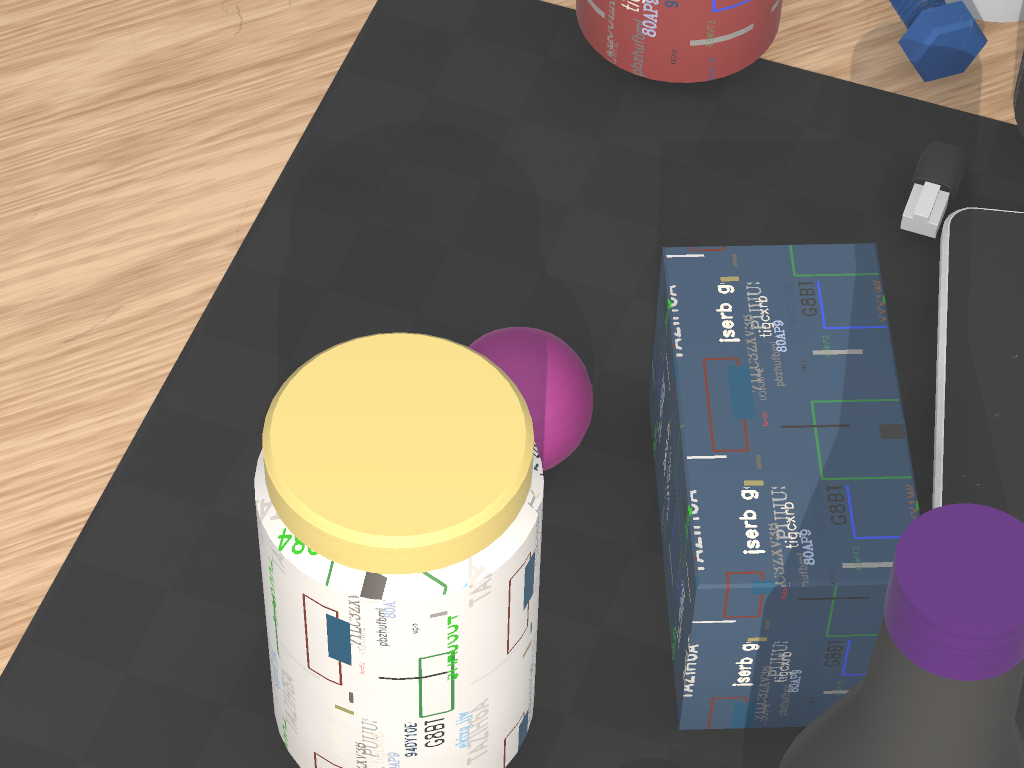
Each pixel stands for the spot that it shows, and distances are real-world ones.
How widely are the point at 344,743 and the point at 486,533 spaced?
93 millimetres

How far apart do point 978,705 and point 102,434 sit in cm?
36.8

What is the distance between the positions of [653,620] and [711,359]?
0.270 feet

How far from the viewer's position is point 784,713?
0.777 m

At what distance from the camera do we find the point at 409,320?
87.3cm

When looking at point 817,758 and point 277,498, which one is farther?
point 277,498

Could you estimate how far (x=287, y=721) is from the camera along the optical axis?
2.478 ft

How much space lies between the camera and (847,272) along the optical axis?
79.4 cm

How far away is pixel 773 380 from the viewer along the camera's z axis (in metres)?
0.769

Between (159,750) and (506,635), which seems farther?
(159,750)

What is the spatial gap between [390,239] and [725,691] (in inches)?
8.12

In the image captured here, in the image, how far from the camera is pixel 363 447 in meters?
0.683

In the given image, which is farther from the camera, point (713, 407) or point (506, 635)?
point (713, 407)

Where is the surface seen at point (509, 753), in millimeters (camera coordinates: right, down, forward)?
(-1, 101, 764)

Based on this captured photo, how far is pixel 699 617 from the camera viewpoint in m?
0.737

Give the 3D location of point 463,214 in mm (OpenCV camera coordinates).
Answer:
(-16, -54, 901)

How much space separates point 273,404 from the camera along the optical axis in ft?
2.271

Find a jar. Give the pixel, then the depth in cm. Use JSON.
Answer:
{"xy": [400, 556], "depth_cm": 67.0}
